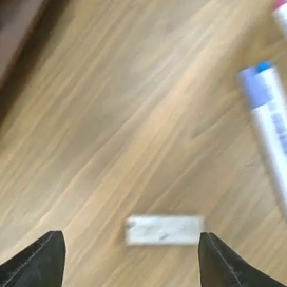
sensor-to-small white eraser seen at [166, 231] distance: 0.29 m
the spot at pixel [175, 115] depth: 0.32 m
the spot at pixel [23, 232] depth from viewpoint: 0.30 m
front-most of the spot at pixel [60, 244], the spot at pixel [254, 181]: The spot at pixel [60, 244]
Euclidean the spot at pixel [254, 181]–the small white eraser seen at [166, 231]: 0.08 m
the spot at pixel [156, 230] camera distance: 0.29 m
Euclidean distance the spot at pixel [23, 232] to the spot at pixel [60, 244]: 0.17 m
